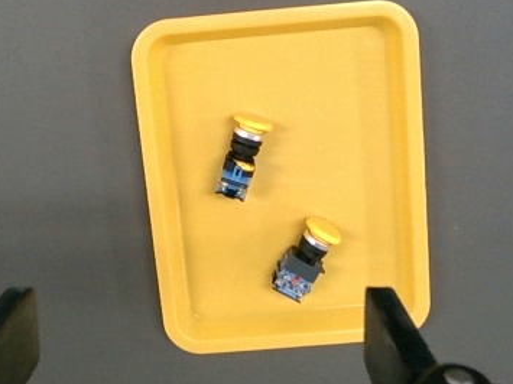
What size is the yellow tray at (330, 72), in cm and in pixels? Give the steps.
Real span ≈ 33.3 cm
Edges: (271, 11), (299, 346)
Apparent span = sqrt((299 - 271)^2 + (346 - 11)^2) = 336 px
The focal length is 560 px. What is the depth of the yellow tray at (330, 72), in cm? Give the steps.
Distance = focal length * real span / apparent span = 560 * 33.3 / 336 = 55.5 cm
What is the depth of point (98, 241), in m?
0.58
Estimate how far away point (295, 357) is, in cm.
59.1
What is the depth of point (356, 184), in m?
0.56
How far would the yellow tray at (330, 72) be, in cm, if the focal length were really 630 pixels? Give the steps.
Distance = focal length * real span / apparent span = 630 * 33.3 / 336 = 62.4 cm
